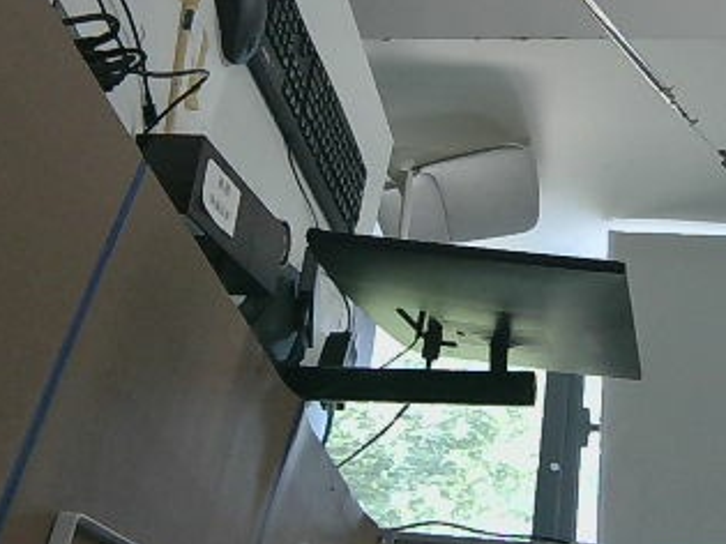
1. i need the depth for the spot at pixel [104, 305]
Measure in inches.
I'd say 31 inches.
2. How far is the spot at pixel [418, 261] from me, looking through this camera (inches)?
42 inches or so.
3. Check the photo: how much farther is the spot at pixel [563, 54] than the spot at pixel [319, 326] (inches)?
Close to 33 inches.
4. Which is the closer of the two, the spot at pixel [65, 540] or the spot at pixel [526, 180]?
Pretty sure it's the spot at pixel [65, 540].
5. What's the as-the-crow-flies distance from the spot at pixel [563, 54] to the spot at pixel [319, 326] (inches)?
Roughly 45 inches.
